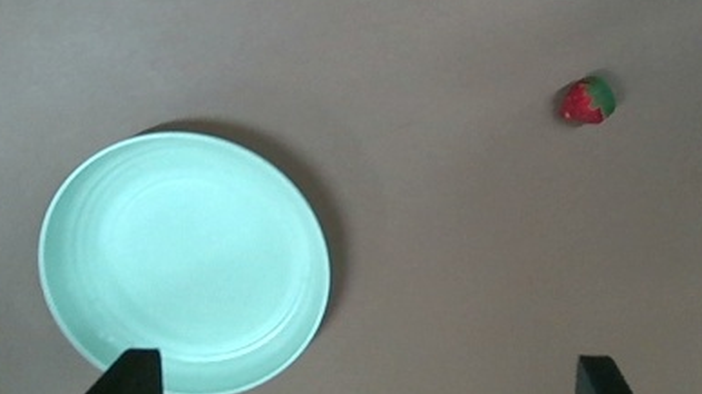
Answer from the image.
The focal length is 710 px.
Is the measured width of the small red strawberry at (586, 104) below 1.9 centimeters?
No
Taking the small red strawberry at (586, 104) as the fixed target, in which direction, right or left, must the round mint-green plate at (184, 249) travel within the frame?
Right
From what you can see on screen, is the round mint-green plate at (184, 249) up or down from the small red strawberry at (586, 104)?
Down
